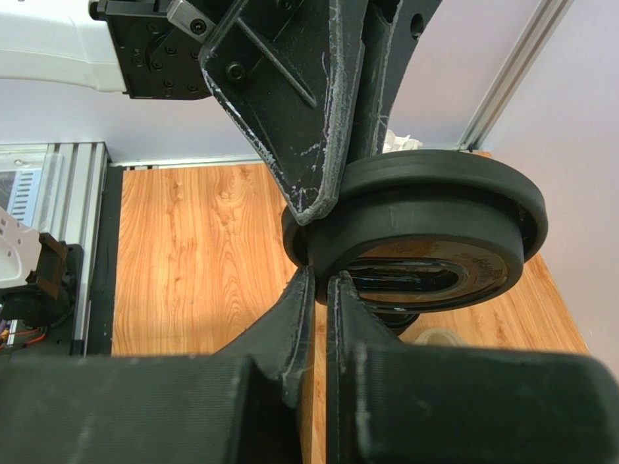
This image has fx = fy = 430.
Input: Find the depth of the point at 418,227. (in millimetres)
Output: 117 mm
Input: Next: depth of point 195,63 minus depth of point 616,441. (in millimetres)
Output: 211 mm
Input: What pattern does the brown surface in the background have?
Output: Wood grain
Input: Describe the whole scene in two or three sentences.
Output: Black gripper fingers reach in from the bottom of the view toward a rounded black object, which is next to a second, scuffed black gripper coming from above. Behind them is a wood-look surface with pale walls and metal framing. Parts of white robotic equipment are visible on the left.
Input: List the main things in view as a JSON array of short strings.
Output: ["black gripper fingers at the bottom", "scuffed black gripper at the top", "rounded black object", "wood-look surface", "white robotic equipment", "metal framing", "pale walls"]
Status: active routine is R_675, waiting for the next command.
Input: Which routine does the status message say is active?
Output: The active routine is R_675.
Input: State how much farther from the camera point 529,148 is than point 608,227. (in millimetres)
Output: 146 mm
Input: What's the distance to point 309,72 from the camera position? (in millimetres)
Output: 129 mm
